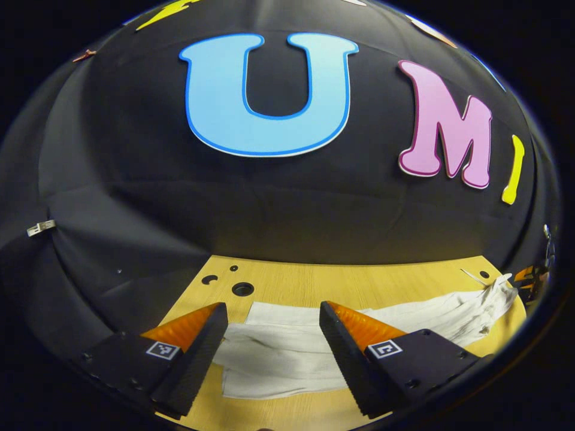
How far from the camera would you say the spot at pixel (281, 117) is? 11.2 in
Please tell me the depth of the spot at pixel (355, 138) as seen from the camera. 12.0 in
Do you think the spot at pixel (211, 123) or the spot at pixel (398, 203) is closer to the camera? The spot at pixel (211, 123)
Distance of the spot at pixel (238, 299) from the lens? 15.6 in
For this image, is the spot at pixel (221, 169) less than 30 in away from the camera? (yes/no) Yes
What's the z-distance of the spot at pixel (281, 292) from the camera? 17.0 in
